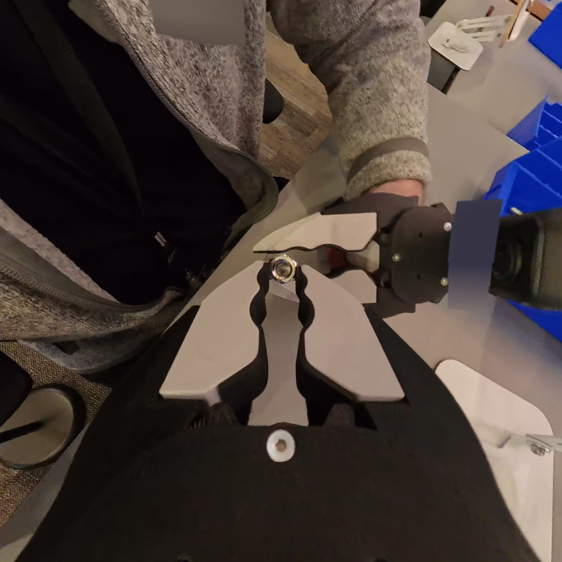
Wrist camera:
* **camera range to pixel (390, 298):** 182 mm.
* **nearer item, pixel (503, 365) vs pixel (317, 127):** Pixel (503, 365).
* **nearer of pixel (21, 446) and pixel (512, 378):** Pixel (512, 378).
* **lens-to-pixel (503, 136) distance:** 484 mm.
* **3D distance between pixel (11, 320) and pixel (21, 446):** 1037 mm.
